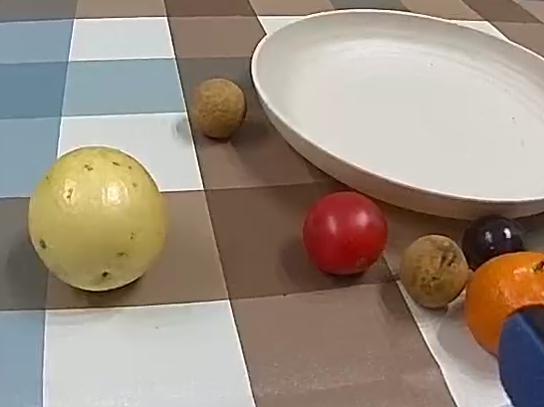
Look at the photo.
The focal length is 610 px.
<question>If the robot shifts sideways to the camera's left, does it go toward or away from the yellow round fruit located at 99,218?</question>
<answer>Toward.</answer>
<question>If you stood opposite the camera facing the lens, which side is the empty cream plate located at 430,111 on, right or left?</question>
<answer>Left.</answer>
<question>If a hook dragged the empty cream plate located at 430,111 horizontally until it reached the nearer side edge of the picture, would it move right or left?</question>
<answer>Right.</answer>
